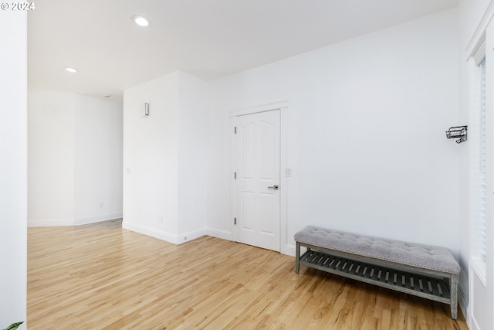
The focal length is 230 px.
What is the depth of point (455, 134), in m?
2.020
